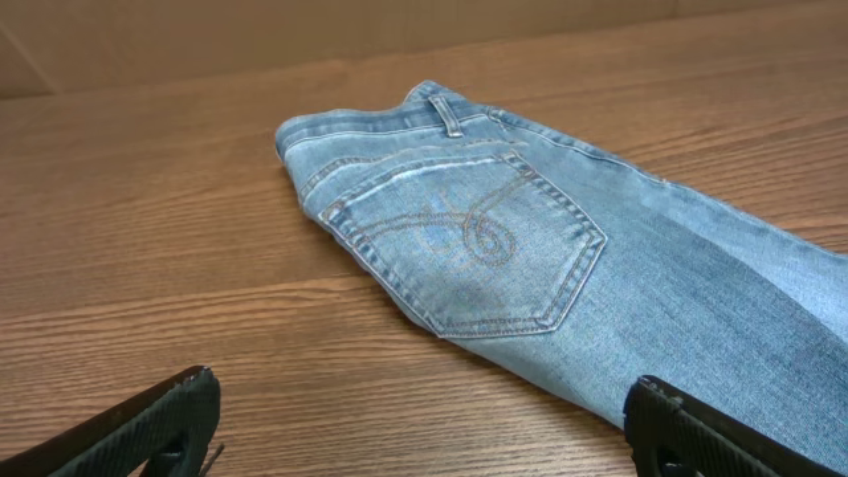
**Which side of the frame, right or left, holds the jeans at pixel <563, 263>?**
right

**Suppose the lens faces north horizontally: is the jeans at pixel <563, 263> more to the west or east of the image centre?**
east

